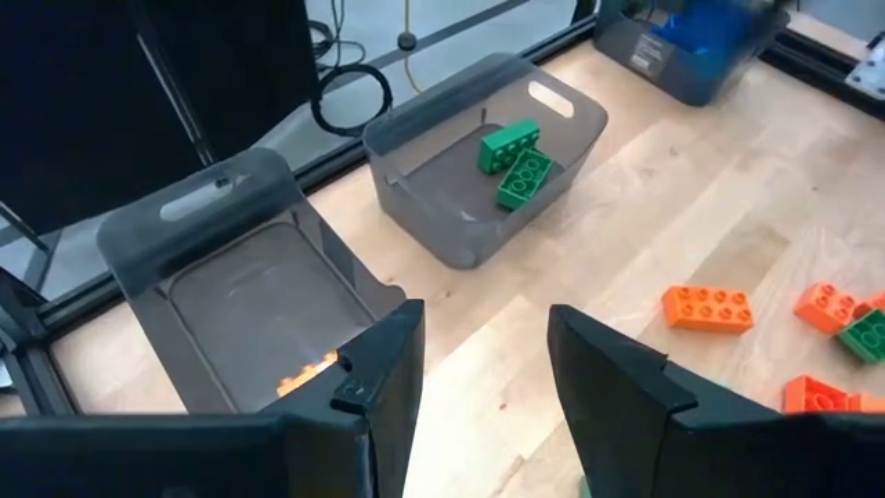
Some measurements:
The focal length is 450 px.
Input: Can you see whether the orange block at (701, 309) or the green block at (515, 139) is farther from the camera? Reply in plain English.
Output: Out of the orange block at (701, 309) and the green block at (515, 139), the one further from the camera is the green block.
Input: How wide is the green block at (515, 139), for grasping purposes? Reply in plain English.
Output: The real width of the green block at (515, 139) is roughly 3.3 cm.
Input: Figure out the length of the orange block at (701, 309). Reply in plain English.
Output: Physically, the orange block at (701, 309) is about 6.9 cm in length.
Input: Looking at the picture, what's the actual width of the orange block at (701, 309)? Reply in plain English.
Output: Measured across, the orange block at (701, 309) comes to 3.7 cm.
